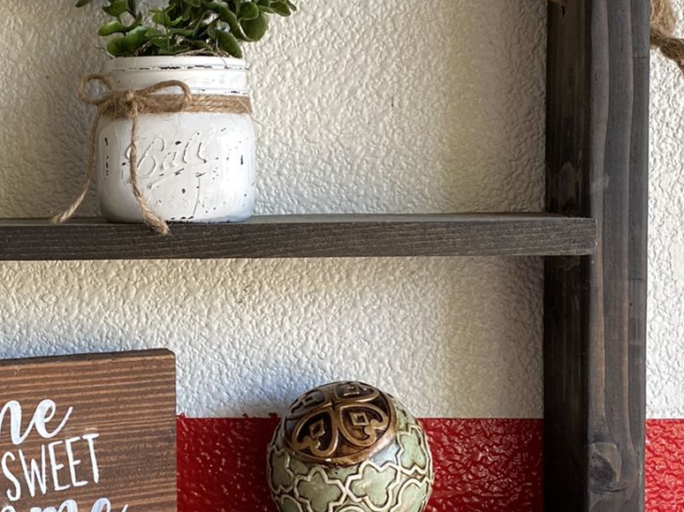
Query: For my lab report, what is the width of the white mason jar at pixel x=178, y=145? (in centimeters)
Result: About 8.4 centimeters, judging by the image.
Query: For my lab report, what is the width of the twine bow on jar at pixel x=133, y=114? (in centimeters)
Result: About 8.8 centimeters, judging by the image.
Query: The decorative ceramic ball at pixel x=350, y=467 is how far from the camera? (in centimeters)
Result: It's roughly 81.1 centimeters from the lens.
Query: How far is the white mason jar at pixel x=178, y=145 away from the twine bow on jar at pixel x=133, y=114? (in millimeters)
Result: Straight line: 27 millimeters.
